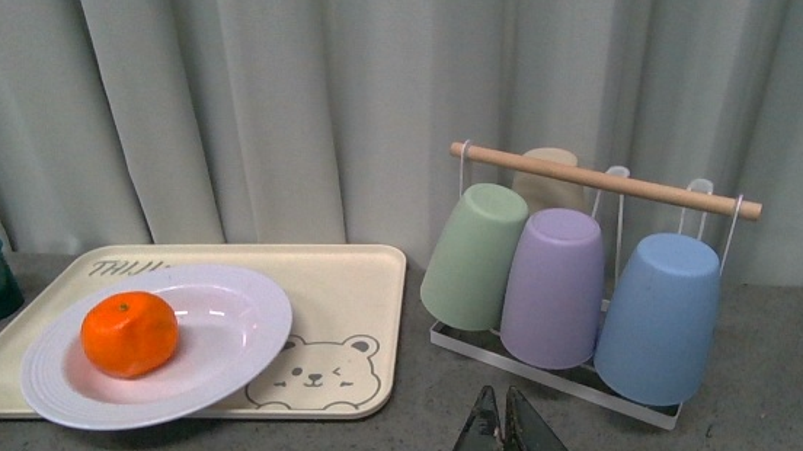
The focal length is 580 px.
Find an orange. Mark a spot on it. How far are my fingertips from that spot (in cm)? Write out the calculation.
Where the fingertips would meet: at (482, 402), depth ≈ 10.0 cm
Orange: at (131, 329), depth ≈ 47.5 cm
Forward = object depth - fingertip depth = 47.5 - 10.0 = 37.5 cm
Right of the fingertips ≈ -26.0 cm
Down from the fingertips ≈ 2.5 cm
Straight-line distance = √(forward² + right² + down²) = √(37.5² + (-26.0)² + 2.5²) = 45.7 cm
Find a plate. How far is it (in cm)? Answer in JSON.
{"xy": [234, 312], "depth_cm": 56.9}
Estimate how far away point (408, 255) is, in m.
0.673
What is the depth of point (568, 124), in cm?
57.6
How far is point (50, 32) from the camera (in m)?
0.540
